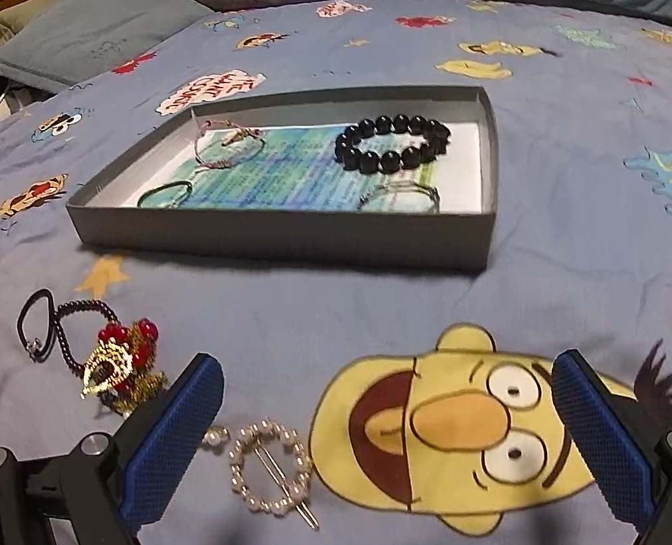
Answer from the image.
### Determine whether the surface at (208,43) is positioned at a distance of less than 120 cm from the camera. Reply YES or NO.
YES

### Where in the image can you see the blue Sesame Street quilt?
(555,275)

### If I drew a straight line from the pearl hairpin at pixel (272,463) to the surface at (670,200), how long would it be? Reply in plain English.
It comes to 28.4 cm.

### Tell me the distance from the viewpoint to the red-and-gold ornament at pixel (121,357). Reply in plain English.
About 19.6 cm.

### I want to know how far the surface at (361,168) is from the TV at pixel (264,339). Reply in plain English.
This photo doesn't show any TV.

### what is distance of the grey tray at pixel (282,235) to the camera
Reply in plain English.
The depth is 20.6 cm.

